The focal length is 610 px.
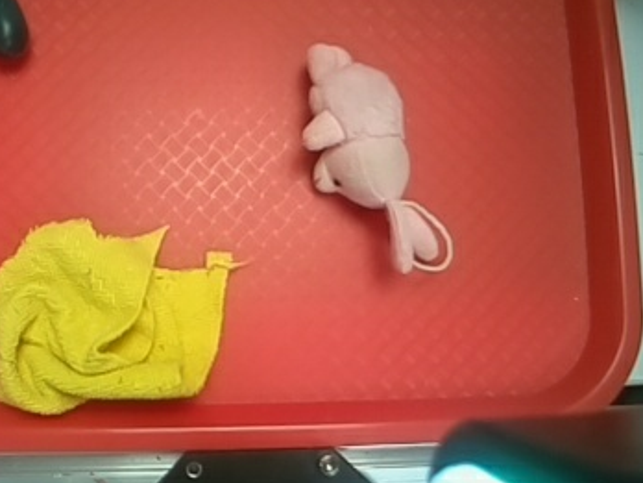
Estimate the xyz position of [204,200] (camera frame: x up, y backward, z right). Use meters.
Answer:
(0.019, -0.283, -0.054)

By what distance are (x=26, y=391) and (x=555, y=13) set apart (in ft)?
1.046

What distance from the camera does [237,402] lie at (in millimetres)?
273

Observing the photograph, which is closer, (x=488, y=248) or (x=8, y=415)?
(x=8, y=415)

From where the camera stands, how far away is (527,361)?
12.05 inches

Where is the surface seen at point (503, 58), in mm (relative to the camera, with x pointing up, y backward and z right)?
(91, -327, 91)

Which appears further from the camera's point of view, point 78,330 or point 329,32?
point 329,32

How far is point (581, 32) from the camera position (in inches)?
13.16

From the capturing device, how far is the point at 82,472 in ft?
0.839

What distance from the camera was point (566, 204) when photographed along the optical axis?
0.323m

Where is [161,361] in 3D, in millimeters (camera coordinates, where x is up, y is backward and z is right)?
(-50, -248, -66)

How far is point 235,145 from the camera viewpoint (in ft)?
0.951

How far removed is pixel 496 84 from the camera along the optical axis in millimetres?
324

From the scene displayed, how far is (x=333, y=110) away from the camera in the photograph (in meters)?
0.273

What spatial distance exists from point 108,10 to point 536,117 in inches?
8.54

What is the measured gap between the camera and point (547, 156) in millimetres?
324

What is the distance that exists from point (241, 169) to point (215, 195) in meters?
0.017

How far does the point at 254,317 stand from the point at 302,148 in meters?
0.083

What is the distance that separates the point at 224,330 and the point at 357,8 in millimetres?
170

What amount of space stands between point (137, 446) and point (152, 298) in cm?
6.6
